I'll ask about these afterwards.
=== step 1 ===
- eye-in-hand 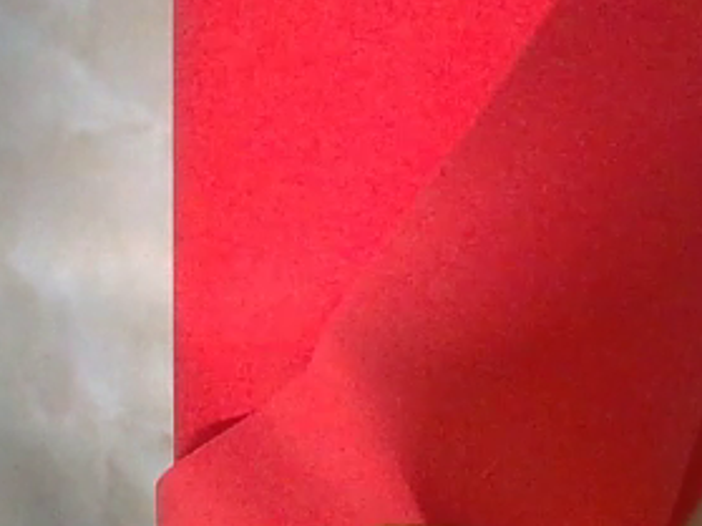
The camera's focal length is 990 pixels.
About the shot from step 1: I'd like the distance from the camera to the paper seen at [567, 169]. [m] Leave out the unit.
0.071
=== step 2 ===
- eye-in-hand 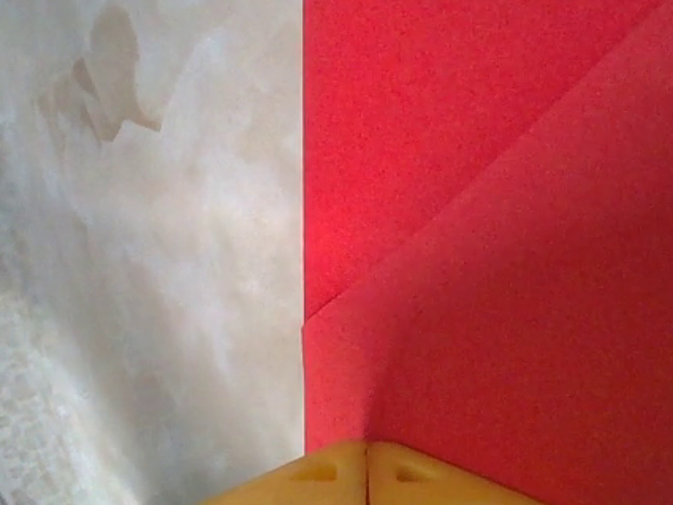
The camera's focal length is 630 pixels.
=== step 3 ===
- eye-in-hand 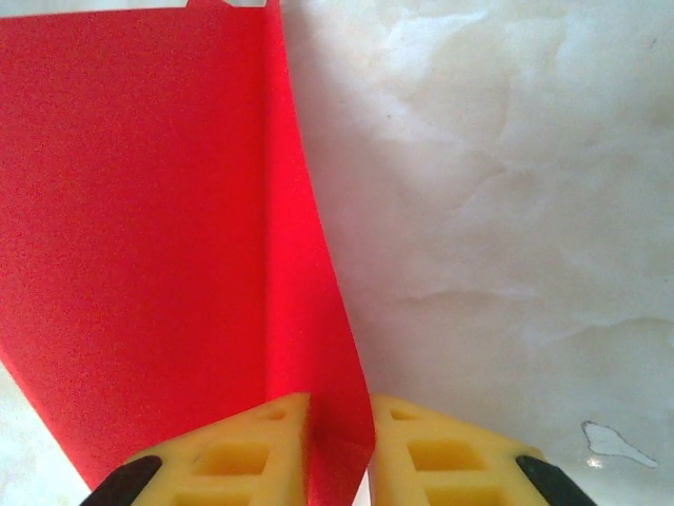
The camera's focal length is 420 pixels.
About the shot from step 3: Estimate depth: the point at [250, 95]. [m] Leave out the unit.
0.102
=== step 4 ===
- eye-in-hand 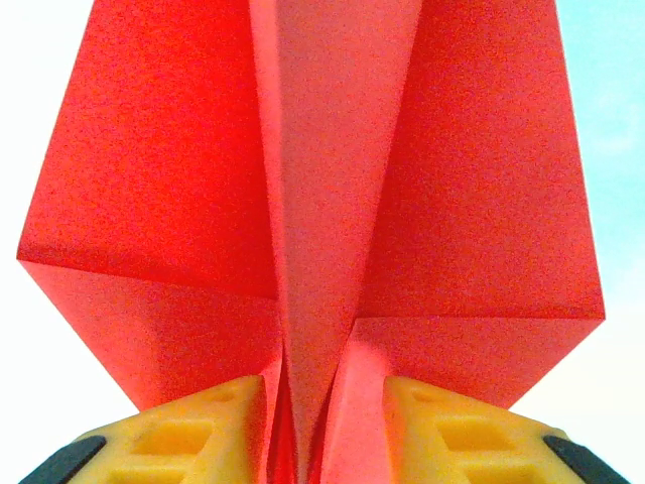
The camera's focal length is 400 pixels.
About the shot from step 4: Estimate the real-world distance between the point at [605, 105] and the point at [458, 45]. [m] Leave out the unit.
0.040
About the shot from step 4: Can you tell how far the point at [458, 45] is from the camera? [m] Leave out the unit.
0.076
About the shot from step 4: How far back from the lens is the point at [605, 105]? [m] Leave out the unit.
0.089
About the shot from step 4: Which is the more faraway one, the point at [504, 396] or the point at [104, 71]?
point at [504, 396]
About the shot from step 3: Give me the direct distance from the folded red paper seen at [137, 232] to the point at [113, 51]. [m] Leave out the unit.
0.039
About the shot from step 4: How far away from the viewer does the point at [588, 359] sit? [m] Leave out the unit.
0.104
